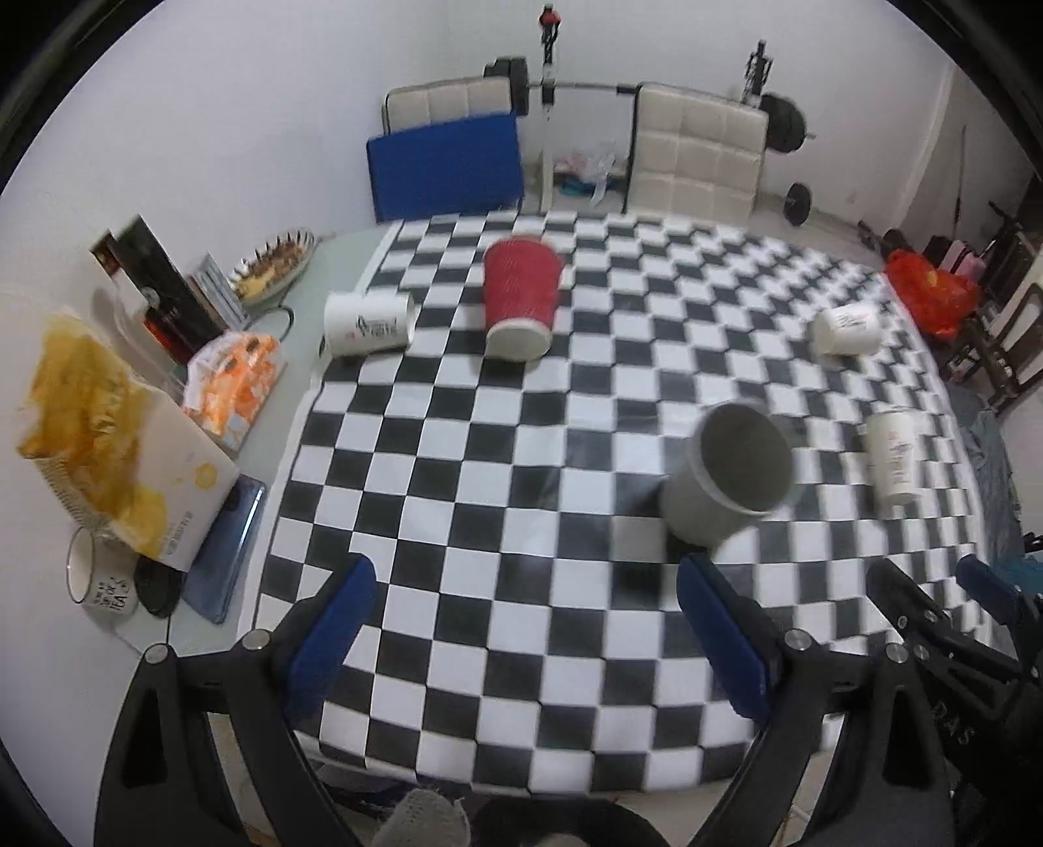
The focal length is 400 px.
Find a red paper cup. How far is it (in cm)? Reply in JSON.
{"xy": [523, 269], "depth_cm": 36.9}
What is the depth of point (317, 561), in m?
0.317
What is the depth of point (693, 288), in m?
0.452
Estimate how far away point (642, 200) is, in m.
1.030
